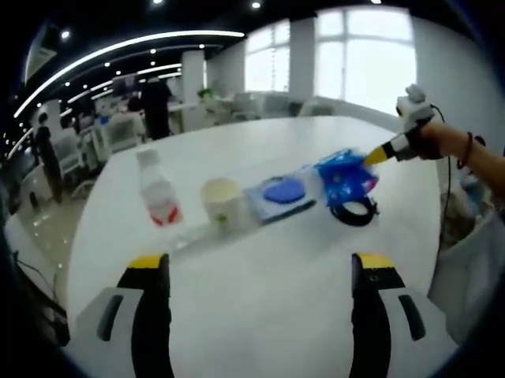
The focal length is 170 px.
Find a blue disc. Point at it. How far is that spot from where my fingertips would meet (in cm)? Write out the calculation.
Where the fingertips would meet: at (255, 249), depth ~ 12.4 cm
Blue disc: at (280, 194), depth ~ 36.8 cm
Forward = object depth - fingertip depth = 36.8 - 12.4 = 24.4 cm
Right of the fingertips ~ 5.0 cm
Down from the fingertips ~ -2.8 cm
Distance = sqrt(forward**2 + right**2 + down**2) = sqrt(24.4**2 + 5.0**2 + (-2.8)**2) = 25.1 cm
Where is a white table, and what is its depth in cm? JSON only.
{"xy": [260, 323], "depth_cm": 15.5}
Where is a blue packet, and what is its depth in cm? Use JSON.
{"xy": [342, 177], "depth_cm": 25.5}
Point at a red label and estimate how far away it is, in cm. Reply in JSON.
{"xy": [173, 215], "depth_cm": 21.4}
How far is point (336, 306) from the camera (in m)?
0.17
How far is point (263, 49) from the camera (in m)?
2.96
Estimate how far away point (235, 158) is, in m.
0.56
